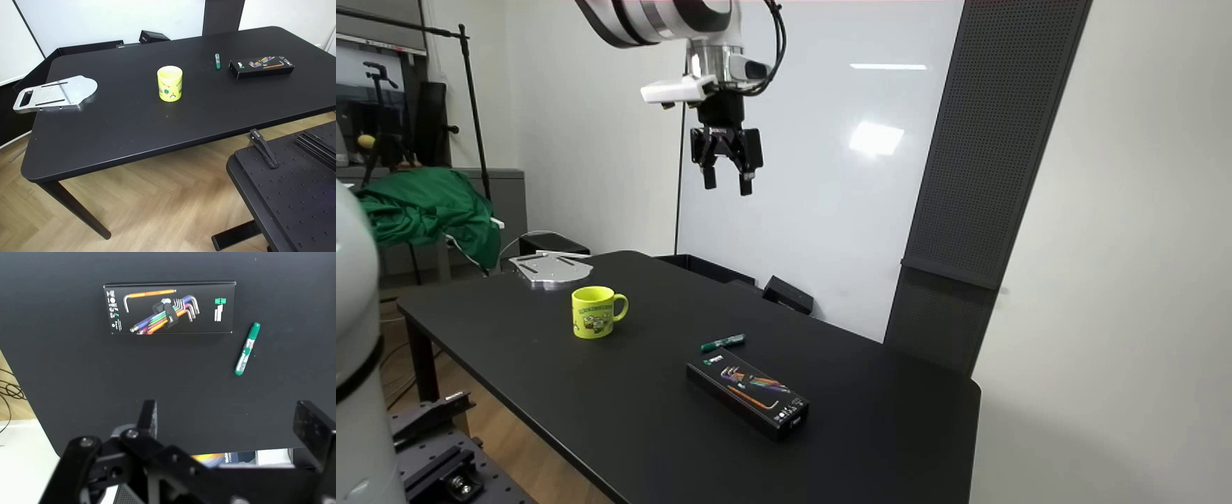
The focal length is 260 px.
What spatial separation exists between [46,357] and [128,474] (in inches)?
22.15

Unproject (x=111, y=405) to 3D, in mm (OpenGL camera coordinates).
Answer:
(-143, -71, -658)

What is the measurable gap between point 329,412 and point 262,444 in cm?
18.3

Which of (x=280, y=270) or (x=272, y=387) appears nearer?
(x=280, y=270)

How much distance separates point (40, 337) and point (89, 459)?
56.0 centimetres

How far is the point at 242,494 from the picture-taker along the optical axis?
0.073 meters

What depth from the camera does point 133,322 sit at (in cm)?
51.0

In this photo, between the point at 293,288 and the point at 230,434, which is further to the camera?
the point at 230,434

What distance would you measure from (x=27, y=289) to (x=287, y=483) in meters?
0.591

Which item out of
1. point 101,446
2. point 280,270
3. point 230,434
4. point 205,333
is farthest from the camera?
point 230,434

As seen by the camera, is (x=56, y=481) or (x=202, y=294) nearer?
(x=56, y=481)

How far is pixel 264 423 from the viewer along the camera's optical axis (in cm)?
64.0

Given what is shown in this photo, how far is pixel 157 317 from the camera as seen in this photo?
50.1cm

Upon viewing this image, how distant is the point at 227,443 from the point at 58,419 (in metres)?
0.457

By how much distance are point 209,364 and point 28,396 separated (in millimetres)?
463

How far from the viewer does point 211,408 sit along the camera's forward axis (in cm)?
63.2

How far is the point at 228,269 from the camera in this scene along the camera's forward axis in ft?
1.563

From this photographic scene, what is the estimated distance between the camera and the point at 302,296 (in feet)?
1.595

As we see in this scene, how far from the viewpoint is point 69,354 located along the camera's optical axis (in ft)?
1.959

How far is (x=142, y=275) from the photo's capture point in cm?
49.6

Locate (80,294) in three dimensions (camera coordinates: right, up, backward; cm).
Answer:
(-17.6, 16.9, -52.6)

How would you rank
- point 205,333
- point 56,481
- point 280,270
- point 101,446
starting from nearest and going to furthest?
point 56,481, point 101,446, point 280,270, point 205,333

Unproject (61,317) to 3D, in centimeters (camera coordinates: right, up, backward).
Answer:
(-22.5, 12.8, -55.4)
